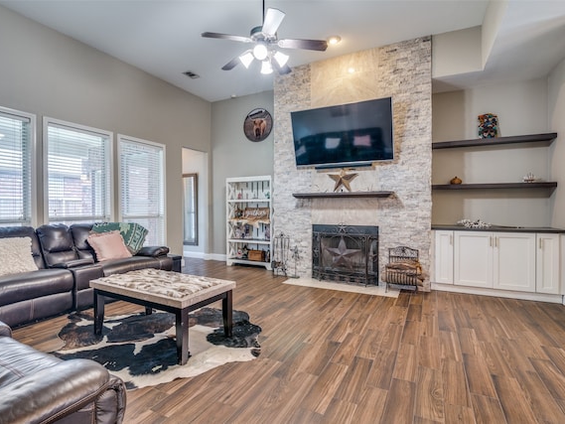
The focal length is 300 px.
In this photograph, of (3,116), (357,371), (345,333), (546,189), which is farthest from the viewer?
(546,189)

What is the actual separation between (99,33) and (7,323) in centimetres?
375

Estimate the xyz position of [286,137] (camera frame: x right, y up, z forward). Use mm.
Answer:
(66, 1305, 5267)

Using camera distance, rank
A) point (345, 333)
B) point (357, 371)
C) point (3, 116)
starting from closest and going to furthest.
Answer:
point (357, 371) → point (345, 333) → point (3, 116)

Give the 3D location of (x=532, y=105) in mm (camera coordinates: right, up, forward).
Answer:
(3575, 1519, 4341)

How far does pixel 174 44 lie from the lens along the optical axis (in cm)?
441

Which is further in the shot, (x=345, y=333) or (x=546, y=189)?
(x=546, y=189)

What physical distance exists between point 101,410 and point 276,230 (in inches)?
174

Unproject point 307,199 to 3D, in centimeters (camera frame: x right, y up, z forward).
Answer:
(42, 22, 514)

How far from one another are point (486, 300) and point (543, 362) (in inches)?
65.9

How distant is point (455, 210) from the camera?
472 cm

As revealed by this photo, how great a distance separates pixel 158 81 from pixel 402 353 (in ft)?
18.8

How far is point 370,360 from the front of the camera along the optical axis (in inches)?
92.3

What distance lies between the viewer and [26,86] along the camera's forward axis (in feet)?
12.2

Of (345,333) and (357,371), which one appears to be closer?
(357,371)

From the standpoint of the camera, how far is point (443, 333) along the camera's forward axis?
113 inches

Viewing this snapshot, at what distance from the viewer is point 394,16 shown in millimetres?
3789

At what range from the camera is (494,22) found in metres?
3.30

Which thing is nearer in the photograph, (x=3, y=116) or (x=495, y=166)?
(x=3, y=116)

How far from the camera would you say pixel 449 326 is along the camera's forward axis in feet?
10.00

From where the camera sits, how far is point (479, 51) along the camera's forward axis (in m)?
4.06

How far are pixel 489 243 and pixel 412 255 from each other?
3.12 feet

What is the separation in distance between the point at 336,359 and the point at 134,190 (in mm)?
4418
